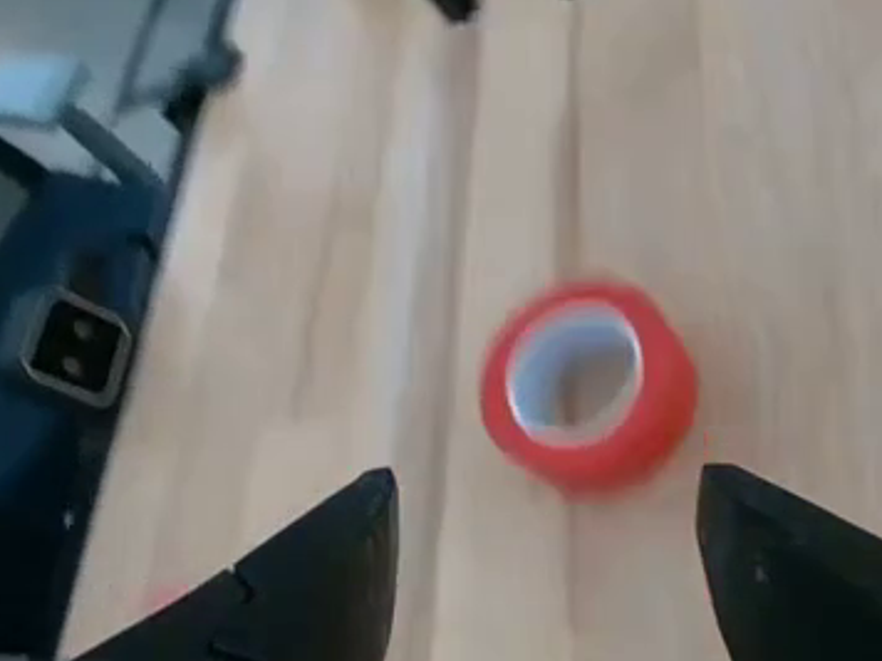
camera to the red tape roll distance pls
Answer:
242 mm.
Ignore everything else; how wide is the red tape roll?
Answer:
63 mm.
